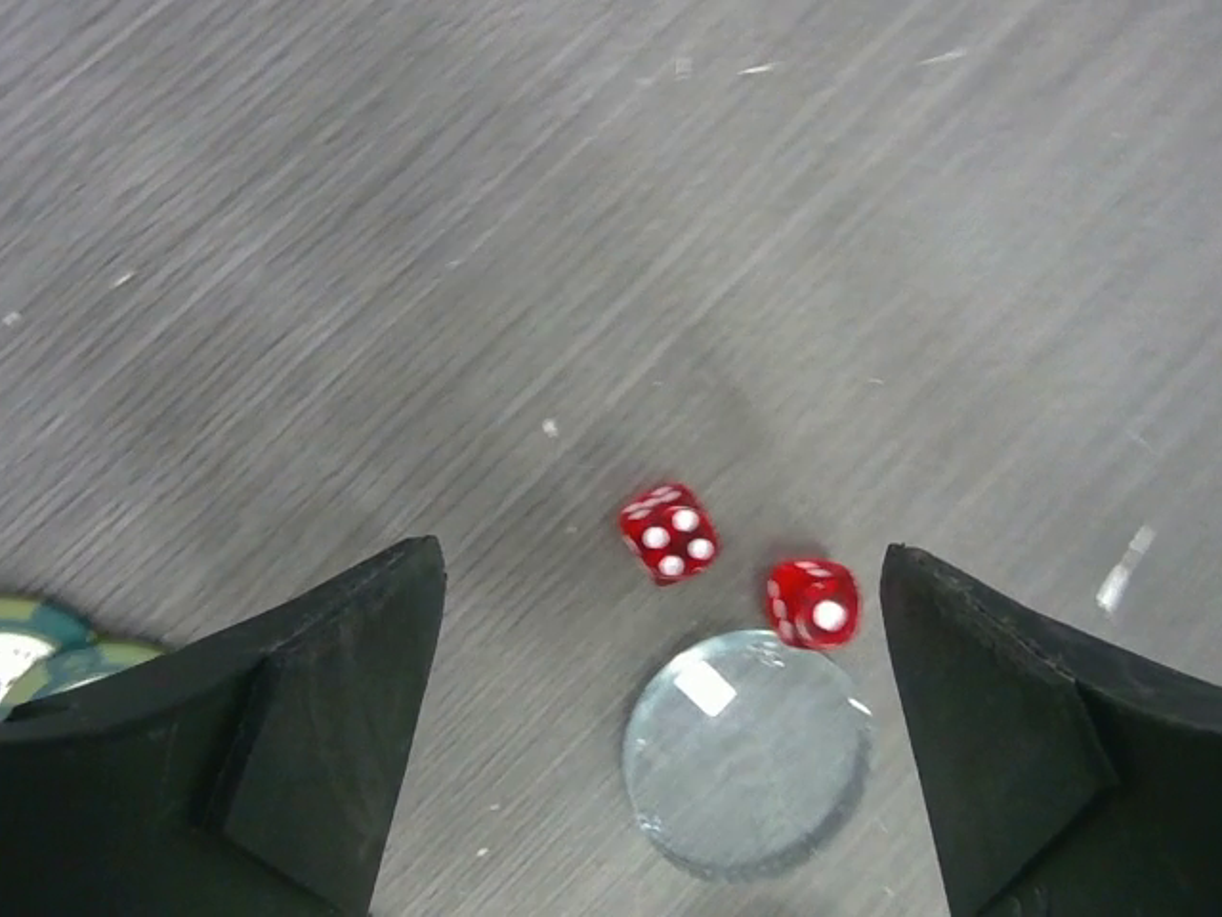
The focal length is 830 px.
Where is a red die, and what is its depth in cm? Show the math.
Position in the image: (665, 524)
Edge pixels: (642, 495), (699, 571)
Apparent span = sqrt((699 - 642)**2 + (571 - 495)**2) = 95 px
Actual span ~ 2.2 cm
Distance from the camera = focal length * actual span / apparent span = 830 * 2.2 / 95 = 19.2 cm
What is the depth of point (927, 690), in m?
0.12
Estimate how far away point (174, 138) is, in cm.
16.4
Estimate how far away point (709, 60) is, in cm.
18.7
